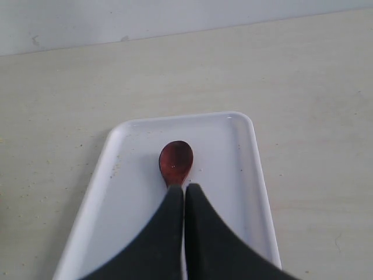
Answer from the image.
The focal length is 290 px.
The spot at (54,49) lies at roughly 26.9 inches from the camera.
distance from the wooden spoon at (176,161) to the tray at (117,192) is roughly 3.0 inches
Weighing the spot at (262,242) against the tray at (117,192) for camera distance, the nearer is the spot at (262,242).
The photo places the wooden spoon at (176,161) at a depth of 13.1 inches.
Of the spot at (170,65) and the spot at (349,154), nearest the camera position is the spot at (349,154).
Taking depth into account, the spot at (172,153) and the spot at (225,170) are 2.6 inches apart.
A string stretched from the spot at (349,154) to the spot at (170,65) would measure 13.5 inches.
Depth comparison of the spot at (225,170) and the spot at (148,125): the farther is the spot at (148,125).
